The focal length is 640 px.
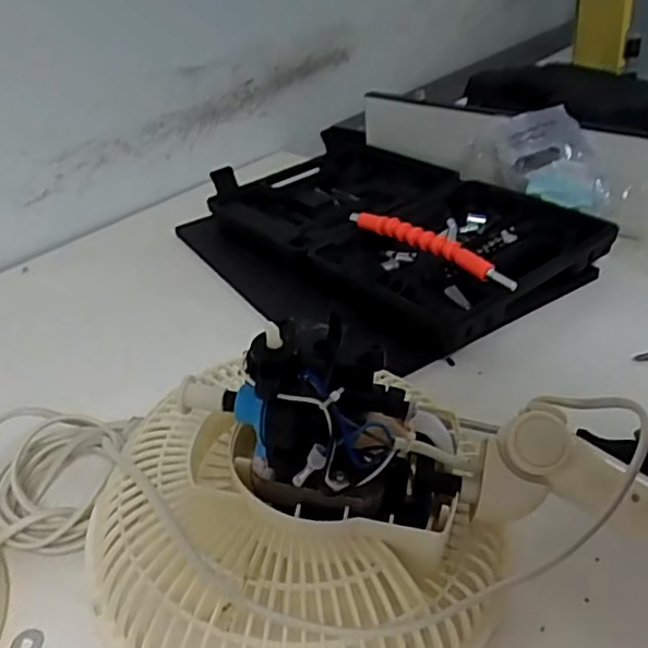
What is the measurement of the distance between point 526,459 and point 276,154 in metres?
0.658

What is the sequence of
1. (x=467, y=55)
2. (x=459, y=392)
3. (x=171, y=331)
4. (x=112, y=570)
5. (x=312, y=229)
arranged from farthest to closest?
(x=467, y=55) > (x=312, y=229) > (x=171, y=331) > (x=459, y=392) > (x=112, y=570)

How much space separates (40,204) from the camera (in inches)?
26.37

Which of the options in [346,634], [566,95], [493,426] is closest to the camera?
[346,634]

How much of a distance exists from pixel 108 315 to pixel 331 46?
1.808 feet

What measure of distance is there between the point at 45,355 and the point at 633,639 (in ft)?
1.505

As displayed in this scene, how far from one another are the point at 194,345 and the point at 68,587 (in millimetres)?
228

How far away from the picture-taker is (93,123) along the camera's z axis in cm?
68.5

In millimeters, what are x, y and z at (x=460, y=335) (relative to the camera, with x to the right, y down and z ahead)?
(96, 8, 450)

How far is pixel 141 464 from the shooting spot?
316mm

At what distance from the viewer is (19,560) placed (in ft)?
1.161

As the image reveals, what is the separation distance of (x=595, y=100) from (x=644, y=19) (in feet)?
0.546

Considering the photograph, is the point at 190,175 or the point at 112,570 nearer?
the point at 112,570

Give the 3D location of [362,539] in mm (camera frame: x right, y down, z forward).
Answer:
(17, 94, 279)

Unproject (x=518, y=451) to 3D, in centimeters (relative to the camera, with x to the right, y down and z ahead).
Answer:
(8.9, 5.8, 29.4)

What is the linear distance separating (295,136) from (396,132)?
22.7 cm

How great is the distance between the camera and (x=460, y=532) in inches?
12.17

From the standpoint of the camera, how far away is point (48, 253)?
0.666 m

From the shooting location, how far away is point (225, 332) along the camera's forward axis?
0.530 metres

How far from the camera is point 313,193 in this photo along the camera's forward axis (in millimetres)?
677

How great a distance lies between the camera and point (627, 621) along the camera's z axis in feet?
0.985

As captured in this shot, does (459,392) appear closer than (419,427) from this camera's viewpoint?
No

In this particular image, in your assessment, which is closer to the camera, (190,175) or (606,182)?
(606,182)
